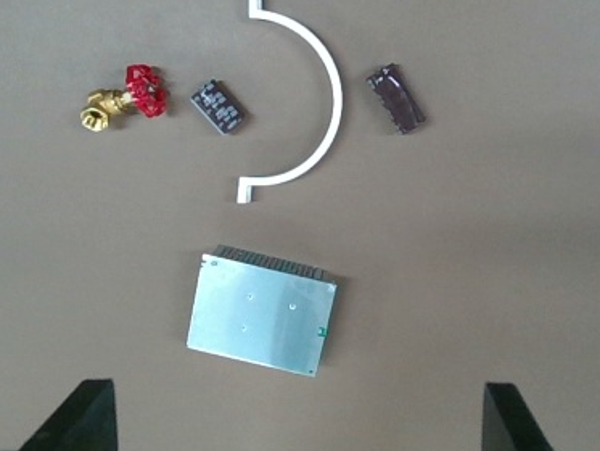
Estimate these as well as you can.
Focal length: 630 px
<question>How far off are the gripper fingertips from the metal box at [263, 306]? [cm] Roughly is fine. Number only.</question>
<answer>44</answer>
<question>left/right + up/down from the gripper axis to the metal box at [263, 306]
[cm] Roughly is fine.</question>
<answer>left by 6 and down by 10</answer>
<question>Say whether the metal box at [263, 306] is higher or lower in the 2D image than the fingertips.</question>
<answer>higher</answer>
